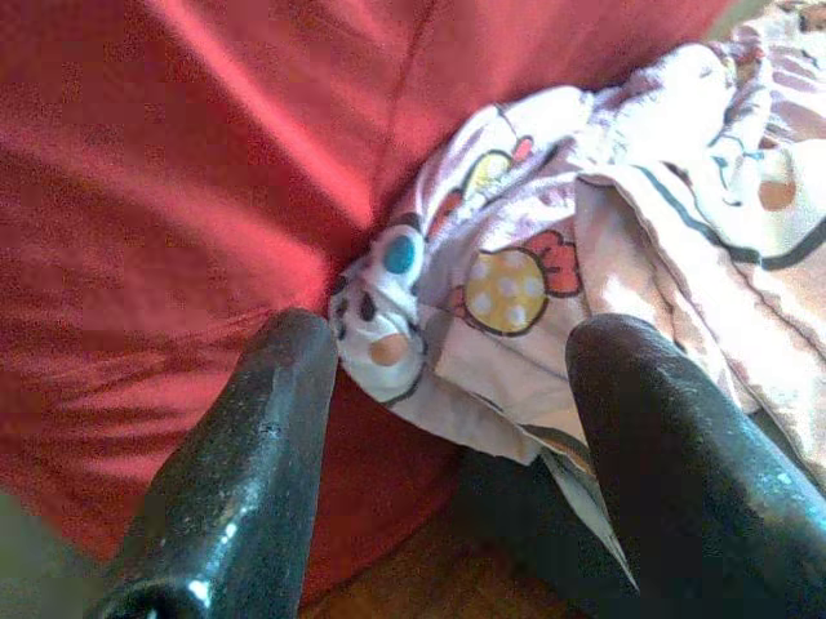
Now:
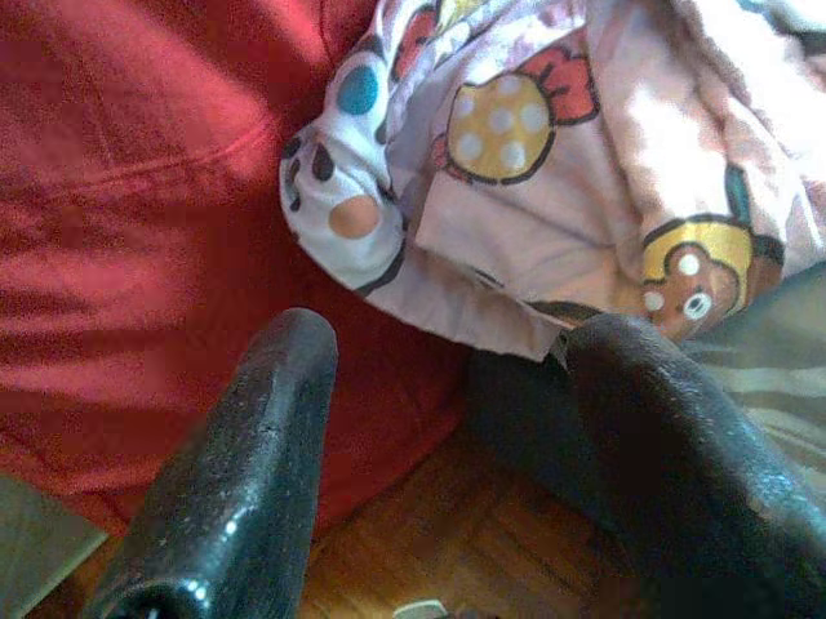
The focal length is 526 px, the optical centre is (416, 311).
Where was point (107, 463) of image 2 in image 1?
hidden
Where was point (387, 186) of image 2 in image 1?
[415, 323]
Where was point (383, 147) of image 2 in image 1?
[416, 298]
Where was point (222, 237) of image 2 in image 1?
hidden
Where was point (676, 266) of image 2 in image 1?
hidden
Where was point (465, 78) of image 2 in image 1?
[481, 244]
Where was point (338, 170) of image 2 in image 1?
[380, 314]
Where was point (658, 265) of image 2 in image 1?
hidden
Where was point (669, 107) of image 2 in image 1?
[633, 293]
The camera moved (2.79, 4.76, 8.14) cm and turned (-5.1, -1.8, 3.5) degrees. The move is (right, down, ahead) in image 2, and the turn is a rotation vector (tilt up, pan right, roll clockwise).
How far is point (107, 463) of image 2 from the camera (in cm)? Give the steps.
In image 1: hidden, so can't triangulate
Depth by eye ~ 34.1 cm
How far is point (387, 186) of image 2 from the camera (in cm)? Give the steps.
In image 1: (415, 323)
Lens distortion: small
Without the rotation = (415, 323) rotated by (5.1, 1.8, -3.5) degrees = (431, 276)
Disparity in y = 276 - 186 = 90 px
Pixels from centre = 276 - 311 = -35 px
Depth = (focal length * move down - pixels from centre * move ahead) / disparity = (526 * 4.76 - (-35) * 8.14) / 90 = (2503.76 - (-284.9)) / 90 = 2788.66 / 90 = 31.0 cm
